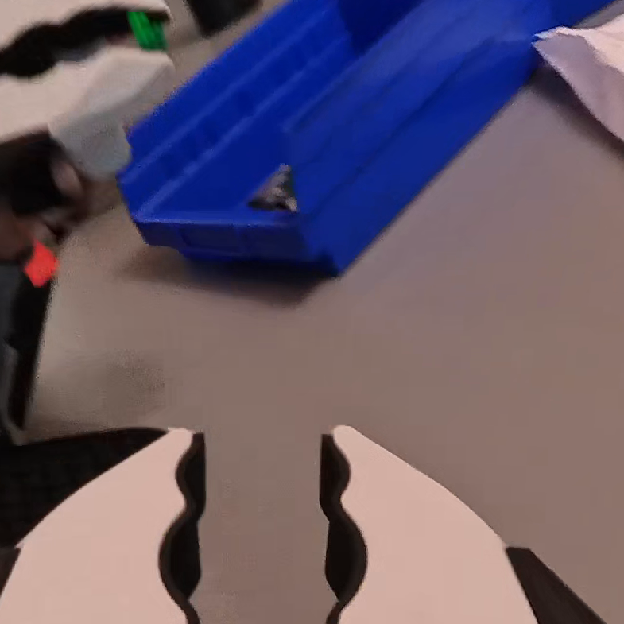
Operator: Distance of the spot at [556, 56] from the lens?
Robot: roughly 511 mm
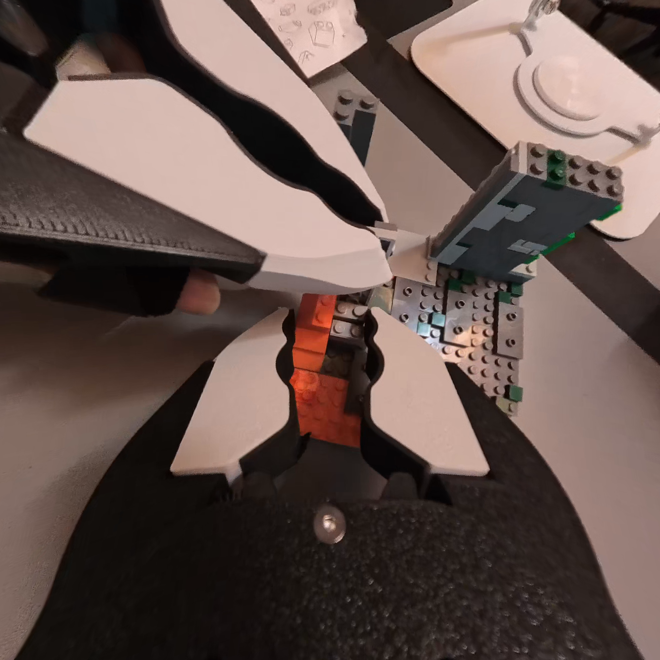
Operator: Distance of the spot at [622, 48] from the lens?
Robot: roughly 1379 mm
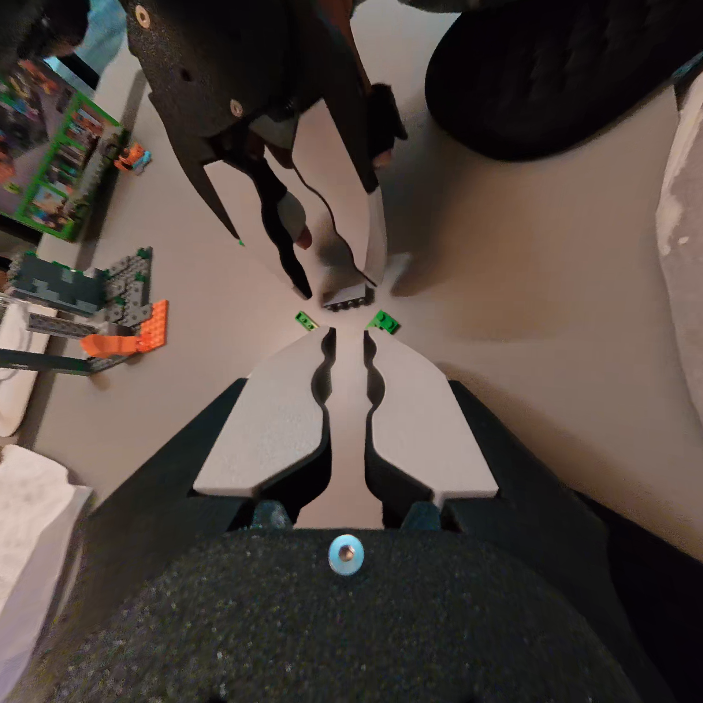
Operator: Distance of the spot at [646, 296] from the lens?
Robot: roughly 138 mm
